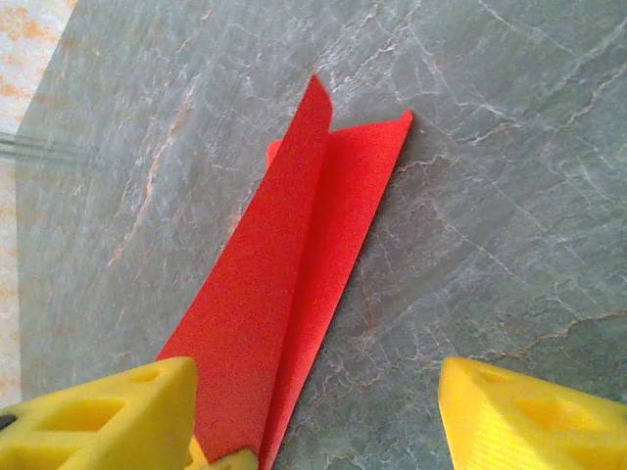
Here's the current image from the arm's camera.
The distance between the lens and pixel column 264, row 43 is 0.203 meters.
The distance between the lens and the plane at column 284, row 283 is 0.157 meters.
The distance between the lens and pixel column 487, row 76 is 0.126 meters.
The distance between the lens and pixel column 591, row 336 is 0.105 meters.
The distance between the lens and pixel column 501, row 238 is 0.121 meters.
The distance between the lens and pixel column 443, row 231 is 0.134 meters.
